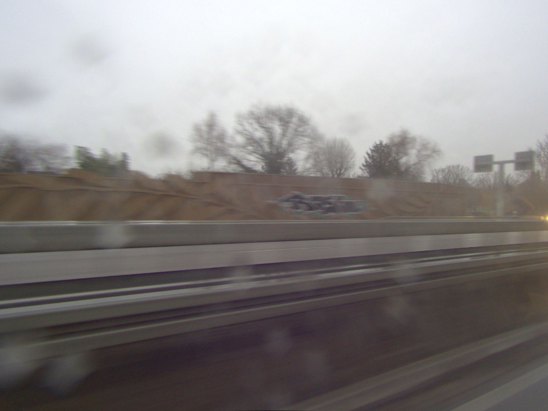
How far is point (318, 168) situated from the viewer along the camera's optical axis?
43243mm

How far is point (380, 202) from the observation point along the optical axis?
30.4 metres

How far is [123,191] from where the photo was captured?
73.8 ft

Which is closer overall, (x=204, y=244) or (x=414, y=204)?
(x=204, y=244)

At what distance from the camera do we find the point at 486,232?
5743 mm

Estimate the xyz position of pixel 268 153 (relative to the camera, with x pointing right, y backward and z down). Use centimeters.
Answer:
(-74, -4500, -669)

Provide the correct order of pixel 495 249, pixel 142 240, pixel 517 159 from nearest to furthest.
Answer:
pixel 142 240
pixel 495 249
pixel 517 159

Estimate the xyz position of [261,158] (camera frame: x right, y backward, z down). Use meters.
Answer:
(-1.68, -45.52, -6.10)

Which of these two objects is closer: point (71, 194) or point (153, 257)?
point (153, 257)

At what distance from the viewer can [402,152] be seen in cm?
5002

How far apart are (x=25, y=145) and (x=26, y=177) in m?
24.4

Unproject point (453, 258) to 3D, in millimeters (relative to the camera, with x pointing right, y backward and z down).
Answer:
(2647, -4936, 751)

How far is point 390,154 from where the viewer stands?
162 feet

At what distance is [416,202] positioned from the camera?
31.9 m

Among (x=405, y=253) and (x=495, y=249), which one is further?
(x=495, y=249)

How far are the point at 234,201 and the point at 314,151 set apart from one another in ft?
81.3

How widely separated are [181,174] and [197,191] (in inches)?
61.9

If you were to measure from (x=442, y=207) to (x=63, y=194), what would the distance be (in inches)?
1269

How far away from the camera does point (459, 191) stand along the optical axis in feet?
111

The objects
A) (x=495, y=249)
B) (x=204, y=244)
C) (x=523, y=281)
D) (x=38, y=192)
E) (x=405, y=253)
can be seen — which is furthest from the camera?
(x=38, y=192)

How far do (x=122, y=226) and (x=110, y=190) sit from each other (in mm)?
4070

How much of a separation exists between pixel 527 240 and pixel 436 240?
9.93 feet

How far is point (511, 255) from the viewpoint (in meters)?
5.32
